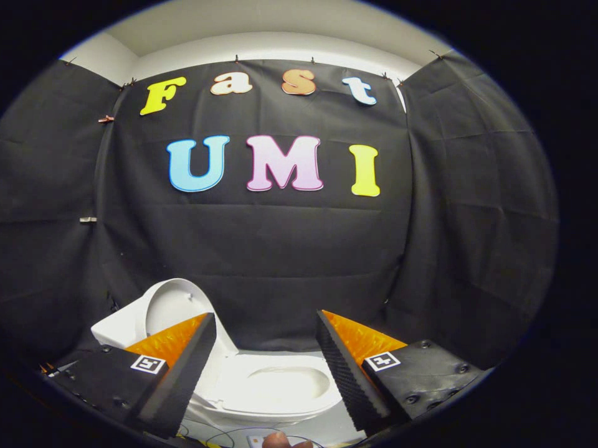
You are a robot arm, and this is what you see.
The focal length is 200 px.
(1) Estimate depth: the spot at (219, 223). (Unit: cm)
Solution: 87.1
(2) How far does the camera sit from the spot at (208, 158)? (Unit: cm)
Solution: 84.0
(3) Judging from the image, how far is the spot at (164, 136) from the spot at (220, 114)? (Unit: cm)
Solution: 33.1
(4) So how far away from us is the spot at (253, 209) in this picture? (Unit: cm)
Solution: 88.6
